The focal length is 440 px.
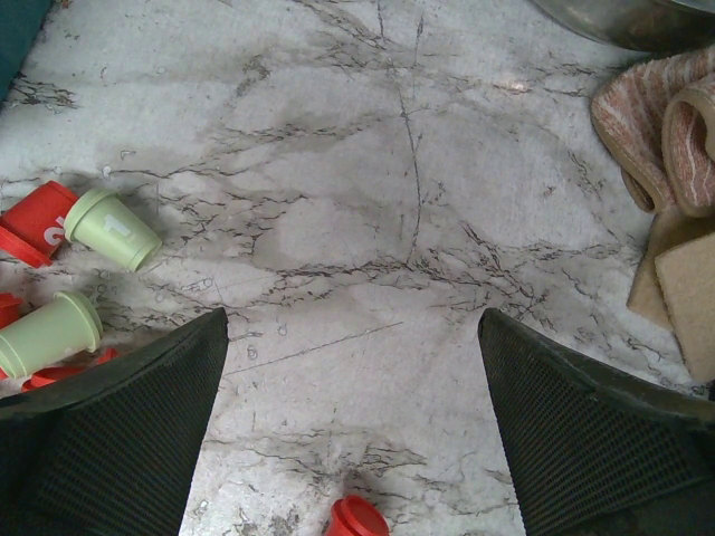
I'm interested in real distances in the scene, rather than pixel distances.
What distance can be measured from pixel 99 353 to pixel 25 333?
46 millimetres

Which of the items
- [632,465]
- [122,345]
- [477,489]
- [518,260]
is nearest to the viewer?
[632,465]

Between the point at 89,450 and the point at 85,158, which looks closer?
the point at 89,450

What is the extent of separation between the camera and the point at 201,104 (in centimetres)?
28.1

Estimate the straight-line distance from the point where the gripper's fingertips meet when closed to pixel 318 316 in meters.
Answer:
0.13

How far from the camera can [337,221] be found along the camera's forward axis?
0.28 meters

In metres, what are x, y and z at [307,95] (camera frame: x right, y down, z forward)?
(-0.035, -0.117, 0.293)

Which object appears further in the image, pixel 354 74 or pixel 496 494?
pixel 354 74

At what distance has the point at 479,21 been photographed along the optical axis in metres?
0.32

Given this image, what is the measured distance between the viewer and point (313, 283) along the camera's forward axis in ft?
0.90

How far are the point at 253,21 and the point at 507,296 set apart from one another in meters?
0.25

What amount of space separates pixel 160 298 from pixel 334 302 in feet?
0.34

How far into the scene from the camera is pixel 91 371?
0.301 feet

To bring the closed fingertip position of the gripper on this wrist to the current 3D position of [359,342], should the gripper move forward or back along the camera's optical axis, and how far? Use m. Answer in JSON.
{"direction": "forward", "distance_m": 0.125}

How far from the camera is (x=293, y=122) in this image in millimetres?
289

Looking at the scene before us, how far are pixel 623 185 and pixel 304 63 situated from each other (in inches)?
9.77

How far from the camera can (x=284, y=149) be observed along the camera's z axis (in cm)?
28.5

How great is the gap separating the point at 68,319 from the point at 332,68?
0.730 ft

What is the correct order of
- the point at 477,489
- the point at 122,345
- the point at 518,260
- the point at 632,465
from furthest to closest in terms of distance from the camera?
the point at 518,260, the point at 477,489, the point at 122,345, the point at 632,465

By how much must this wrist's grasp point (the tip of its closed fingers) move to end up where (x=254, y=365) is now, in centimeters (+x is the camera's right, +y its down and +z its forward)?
(-5.7, 3.9, 11.3)

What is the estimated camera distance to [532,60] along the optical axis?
327mm

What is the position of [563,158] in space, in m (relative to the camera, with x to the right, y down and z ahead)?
(0.149, -0.082, 0.318)

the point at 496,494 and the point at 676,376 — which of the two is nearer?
the point at 496,494

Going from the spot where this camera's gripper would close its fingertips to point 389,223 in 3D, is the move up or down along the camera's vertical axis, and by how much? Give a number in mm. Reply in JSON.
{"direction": "up", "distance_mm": 48}

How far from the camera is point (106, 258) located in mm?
257

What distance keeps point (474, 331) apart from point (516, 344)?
0.18 metres

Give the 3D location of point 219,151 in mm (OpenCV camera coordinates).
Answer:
(-89, -76, 278)
